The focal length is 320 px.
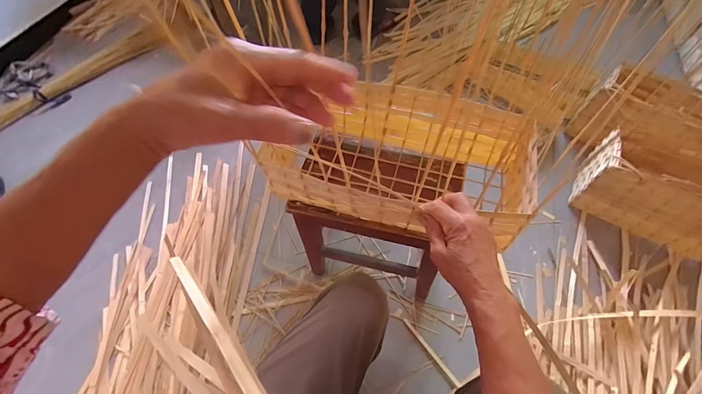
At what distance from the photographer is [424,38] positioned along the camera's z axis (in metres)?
1.481

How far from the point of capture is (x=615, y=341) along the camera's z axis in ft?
2.573

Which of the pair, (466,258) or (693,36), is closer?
(466,258)

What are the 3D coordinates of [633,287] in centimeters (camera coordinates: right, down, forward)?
(74.9, 23.9, 86.8)

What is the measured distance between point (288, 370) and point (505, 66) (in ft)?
4.435

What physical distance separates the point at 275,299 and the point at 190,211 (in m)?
0.434

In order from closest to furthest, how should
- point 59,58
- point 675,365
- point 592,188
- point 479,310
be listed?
1. point 479,310
2. point 675,365
3. point 592,188
4. point 59,58

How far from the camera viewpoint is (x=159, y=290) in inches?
36.62

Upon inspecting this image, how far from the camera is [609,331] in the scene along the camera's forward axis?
2.616 ft

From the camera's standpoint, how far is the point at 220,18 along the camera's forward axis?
4.108ft

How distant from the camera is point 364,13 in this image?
56.81 inches

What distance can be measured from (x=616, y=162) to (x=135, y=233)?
4.784 ft

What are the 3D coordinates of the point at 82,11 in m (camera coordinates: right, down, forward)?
(-1.413, -0.973, 1.674)

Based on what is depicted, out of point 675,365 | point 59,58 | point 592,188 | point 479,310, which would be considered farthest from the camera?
point 59,58

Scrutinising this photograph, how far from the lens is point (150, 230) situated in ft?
3.433

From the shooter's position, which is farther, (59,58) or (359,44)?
(59,58)

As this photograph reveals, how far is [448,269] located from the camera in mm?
369

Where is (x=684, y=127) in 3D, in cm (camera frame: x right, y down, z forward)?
(95.0, -19.9, 93.3)

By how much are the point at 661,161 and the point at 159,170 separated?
5.351ft

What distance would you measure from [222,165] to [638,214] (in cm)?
128.9

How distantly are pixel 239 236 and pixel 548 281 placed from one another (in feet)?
2.951

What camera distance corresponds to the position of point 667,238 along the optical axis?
0.906 m

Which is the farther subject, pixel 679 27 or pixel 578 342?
pixel 679 27
